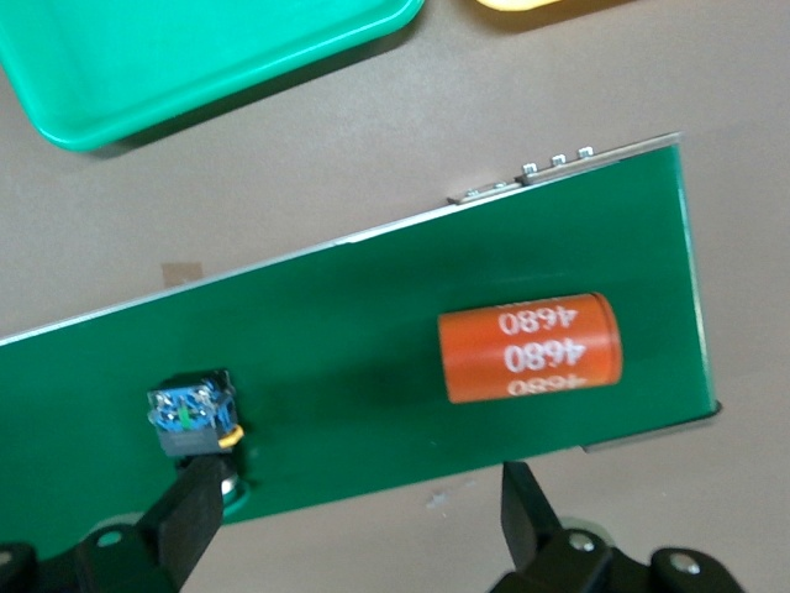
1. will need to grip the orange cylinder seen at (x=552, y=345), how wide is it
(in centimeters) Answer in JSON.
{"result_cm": 4.4}
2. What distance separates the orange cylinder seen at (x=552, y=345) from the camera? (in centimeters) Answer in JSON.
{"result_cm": 22.0}
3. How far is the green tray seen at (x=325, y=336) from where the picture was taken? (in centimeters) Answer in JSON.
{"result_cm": 26.5}
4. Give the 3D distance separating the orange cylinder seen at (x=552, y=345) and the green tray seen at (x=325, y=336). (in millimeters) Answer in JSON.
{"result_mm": 120}
